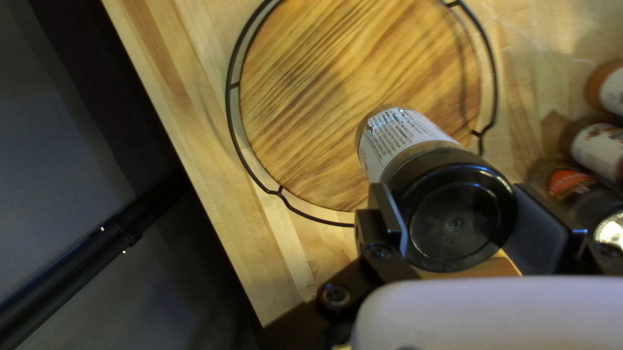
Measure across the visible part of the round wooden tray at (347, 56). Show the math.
Actual size ~ 22.7 cm
Edge pixels: (239, 105), (480, 105)
Apparent size = 480 - 239 = 241 px
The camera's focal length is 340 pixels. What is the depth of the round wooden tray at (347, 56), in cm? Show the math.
Depth = focal length * actual size / apparent size = 340 * 22.7 / 241 = 32.0 cm
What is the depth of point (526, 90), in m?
0.328
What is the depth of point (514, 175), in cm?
36.3
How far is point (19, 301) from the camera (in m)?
0.356
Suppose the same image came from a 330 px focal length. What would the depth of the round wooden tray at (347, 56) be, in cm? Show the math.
Depth = focal length * actual size / apparent size = 330 * 22.7 / 241 = 31.1 cm
